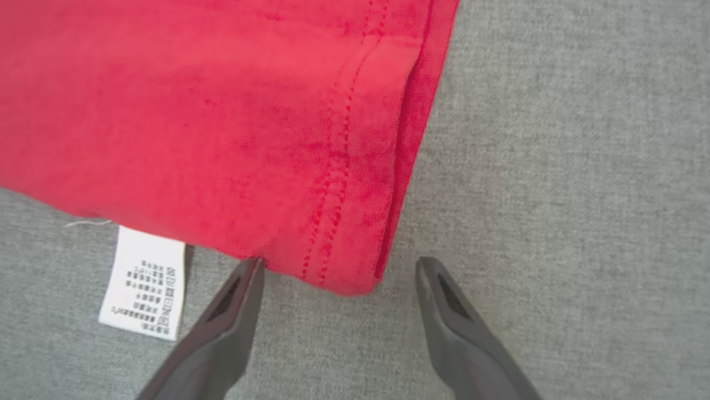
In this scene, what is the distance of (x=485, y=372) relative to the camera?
0.223 ft

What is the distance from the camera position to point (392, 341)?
0.100 meters

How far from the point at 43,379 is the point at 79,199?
0.181 feet

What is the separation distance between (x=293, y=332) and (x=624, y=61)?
11.7cm

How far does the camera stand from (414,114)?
0.108 metres

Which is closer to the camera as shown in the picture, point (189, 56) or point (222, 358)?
point (222, 358)

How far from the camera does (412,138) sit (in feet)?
0.350

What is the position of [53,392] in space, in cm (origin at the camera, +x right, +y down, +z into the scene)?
(-9.0, 5.7, 10.7)

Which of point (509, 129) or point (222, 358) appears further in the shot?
point (509, 129)

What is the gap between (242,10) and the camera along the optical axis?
0.119 metres

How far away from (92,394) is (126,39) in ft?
0.351

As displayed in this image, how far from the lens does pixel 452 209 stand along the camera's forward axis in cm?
10.2

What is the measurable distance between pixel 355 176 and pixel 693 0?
109 millimetres

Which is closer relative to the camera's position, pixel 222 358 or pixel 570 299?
pixel 222 358

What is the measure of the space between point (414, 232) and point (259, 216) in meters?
0.042

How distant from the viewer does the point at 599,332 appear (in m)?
0.094

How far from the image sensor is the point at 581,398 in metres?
0.093

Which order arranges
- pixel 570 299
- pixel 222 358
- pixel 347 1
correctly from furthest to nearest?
pixel 347 1, pixel 570 299, pixel 222 358

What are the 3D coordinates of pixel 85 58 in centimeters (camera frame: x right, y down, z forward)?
(-8.2, -4.3, 11.6)

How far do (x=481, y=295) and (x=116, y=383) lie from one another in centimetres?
10.6

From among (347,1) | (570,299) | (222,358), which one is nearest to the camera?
(222,358)

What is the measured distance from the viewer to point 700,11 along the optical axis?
0.109 m

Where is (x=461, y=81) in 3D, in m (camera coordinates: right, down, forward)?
(0.029, -0.033, 0.109)
